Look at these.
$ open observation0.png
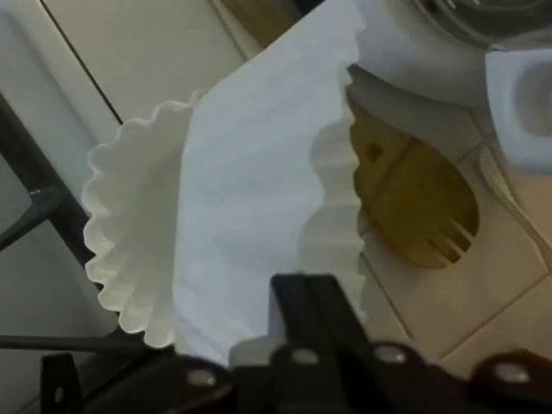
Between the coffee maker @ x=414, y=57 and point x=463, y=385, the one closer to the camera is point x=463, y=385.
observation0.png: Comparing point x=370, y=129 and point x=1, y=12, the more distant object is point x=370, y=129.
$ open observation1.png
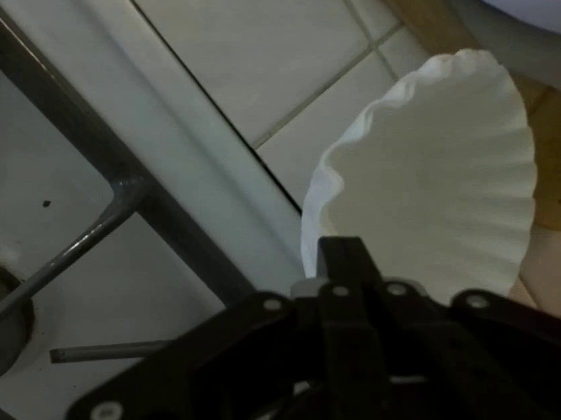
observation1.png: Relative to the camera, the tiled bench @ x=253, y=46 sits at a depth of 0.235 metres.
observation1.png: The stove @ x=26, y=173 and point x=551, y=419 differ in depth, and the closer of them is point x=551, y=419.
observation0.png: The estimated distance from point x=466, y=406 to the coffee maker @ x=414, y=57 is 0.339 metres.
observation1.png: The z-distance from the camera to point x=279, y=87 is 0.245 metres.
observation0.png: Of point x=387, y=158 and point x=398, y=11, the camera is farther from point x=387, y=158.
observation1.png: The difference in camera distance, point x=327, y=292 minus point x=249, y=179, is -0.127 metres.
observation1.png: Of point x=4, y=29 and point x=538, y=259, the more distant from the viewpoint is point x=538, y=259.
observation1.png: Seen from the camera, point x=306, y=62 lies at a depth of 0.244 metres.
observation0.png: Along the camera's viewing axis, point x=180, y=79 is 0.423 metres out.
